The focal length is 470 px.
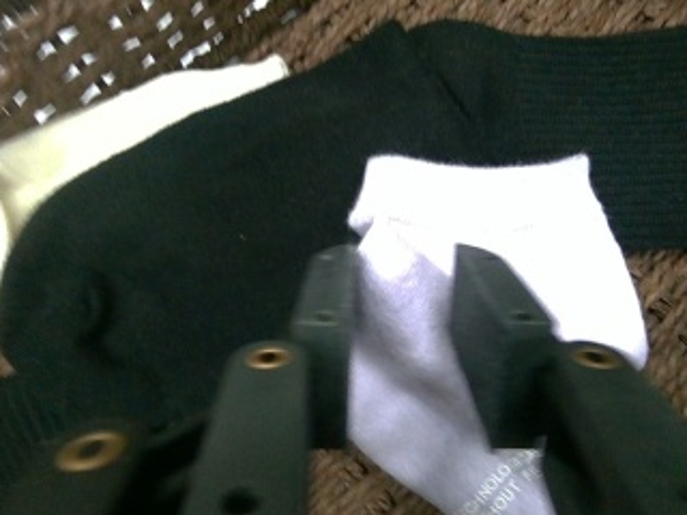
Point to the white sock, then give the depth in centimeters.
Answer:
(544,226), 11.5 centimeters

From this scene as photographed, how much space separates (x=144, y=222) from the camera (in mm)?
135

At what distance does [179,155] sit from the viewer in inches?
5.18

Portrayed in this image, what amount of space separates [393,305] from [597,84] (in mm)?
107

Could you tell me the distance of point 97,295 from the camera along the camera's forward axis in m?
0.136

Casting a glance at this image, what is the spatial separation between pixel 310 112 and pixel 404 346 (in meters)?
0.071

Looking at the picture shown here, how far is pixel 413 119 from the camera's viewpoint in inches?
5.06

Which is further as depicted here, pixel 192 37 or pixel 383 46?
pixel 192 37

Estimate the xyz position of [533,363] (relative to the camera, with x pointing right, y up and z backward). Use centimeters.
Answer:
(2.9, -1.6, -7.1)

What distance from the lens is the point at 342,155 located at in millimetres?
126

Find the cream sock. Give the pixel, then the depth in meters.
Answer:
(61, 151), 0.139 meters

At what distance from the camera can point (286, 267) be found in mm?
129

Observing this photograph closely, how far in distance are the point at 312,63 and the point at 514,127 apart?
0.074 m

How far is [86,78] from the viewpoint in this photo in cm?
14.0

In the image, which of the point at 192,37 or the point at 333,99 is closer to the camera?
the point at 333,99

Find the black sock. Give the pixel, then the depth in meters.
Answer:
(189, 247), 0.133 meters

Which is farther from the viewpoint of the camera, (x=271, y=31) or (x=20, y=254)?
(x=271, y=31)

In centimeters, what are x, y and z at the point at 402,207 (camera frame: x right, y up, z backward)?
(1.2, 1.0, -9.6)

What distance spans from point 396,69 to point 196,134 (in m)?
0.059

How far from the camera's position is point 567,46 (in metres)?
0.145
